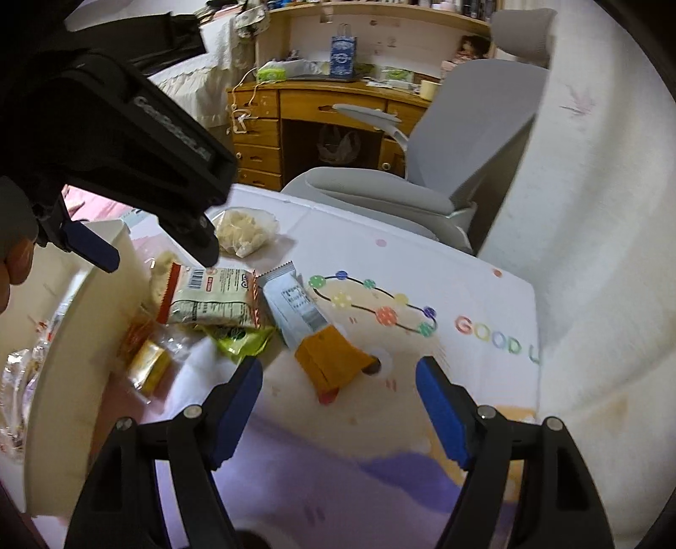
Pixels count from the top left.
<question>More than 43 cm between the camera and the white packet seen at x=211, y=299?</question>
<answer>nope</answer>
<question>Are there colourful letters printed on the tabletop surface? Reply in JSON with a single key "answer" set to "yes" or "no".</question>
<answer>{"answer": "yes"}</answer>
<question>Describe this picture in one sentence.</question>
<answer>A black gripper with blue pads is held over a light, printed tabletop with several small wrapped packets and an open white box, with a grey chair and a wooden desk behind.</answer>
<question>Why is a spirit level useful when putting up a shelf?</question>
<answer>It shows whether the shelf is perfectly horizontal.</answer>
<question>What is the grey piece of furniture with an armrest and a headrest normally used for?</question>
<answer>It is normally used for sitting on, for example while working at a desk.</answer>
